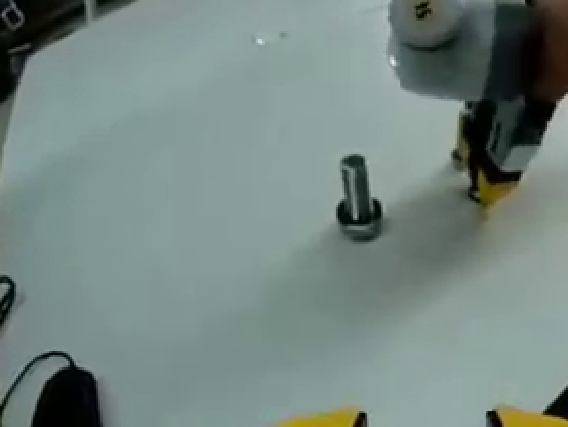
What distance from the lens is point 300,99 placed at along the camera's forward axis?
498 millimetres

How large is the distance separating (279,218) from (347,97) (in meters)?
0.188

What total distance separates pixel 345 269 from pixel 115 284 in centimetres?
20.7

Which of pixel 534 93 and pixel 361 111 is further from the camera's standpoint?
pixel 361 111

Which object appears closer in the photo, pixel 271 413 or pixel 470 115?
pixel 271 413

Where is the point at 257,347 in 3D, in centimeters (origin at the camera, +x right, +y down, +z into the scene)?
(-2.2, 9.3, 29.8)

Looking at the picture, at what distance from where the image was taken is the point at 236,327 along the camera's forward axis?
1.028ft

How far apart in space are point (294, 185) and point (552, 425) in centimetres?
33.7

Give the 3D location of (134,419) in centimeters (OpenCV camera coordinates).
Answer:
(-11.9, 14.3, 27.9)

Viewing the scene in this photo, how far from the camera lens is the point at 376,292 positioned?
305 mm

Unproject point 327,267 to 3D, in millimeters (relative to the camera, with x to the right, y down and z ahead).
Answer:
(32, 41, 329)

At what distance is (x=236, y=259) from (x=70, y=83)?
0.596 meters

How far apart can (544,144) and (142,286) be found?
401 mm

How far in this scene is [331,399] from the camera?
260 millimetres

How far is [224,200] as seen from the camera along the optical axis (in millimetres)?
407

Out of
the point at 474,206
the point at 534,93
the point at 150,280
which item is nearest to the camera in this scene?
the point at 534,93

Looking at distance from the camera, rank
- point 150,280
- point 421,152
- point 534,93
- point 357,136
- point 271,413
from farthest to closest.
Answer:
point 357,136, point 421,152, point 150,280, point 271,413, point 534,93

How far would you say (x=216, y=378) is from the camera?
289mm

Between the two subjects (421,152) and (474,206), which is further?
(421,152)

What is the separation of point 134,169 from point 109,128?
128 millimetres

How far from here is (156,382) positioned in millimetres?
296

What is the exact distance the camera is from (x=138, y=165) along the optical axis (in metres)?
0.482

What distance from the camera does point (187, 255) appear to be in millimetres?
371
